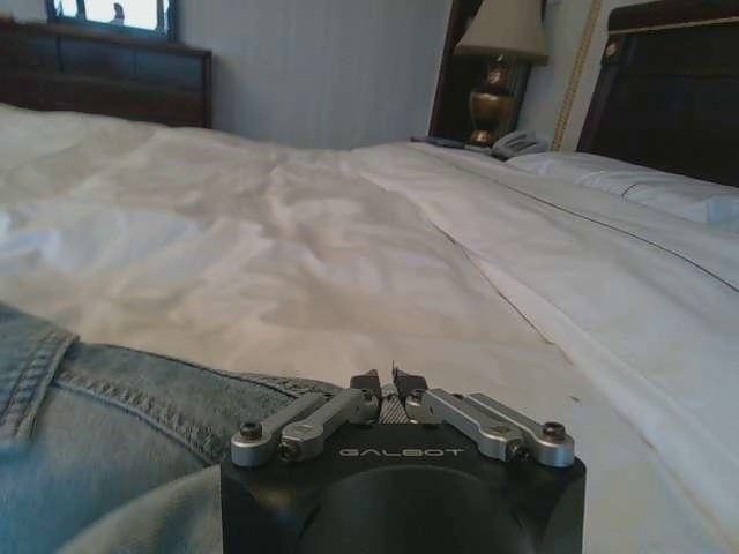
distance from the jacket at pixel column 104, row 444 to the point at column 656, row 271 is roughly 0.50 m
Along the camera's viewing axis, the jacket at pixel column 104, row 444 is 0.19 m out.
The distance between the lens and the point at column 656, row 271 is 0.46 m.
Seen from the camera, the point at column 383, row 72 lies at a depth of 3.29 m.
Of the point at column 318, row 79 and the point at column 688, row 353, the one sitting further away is the point at column 318, row 79.
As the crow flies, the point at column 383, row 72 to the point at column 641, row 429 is 3.41 m.
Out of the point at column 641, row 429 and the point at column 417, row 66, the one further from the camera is the point at column 417, row 66.
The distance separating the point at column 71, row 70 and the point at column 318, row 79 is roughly 1.51 m.
